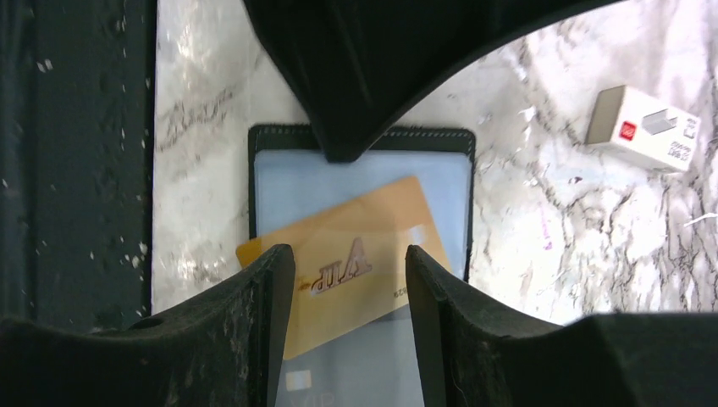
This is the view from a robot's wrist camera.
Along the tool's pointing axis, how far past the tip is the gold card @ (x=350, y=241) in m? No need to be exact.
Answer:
0.01
